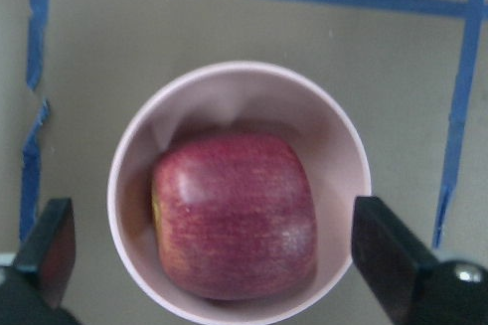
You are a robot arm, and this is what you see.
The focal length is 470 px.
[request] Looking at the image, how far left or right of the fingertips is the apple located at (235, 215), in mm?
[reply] Right by 13 mm.
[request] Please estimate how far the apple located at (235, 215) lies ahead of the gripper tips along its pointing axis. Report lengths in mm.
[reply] ~45 mm.
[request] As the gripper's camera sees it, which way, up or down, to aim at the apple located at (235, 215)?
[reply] Down.
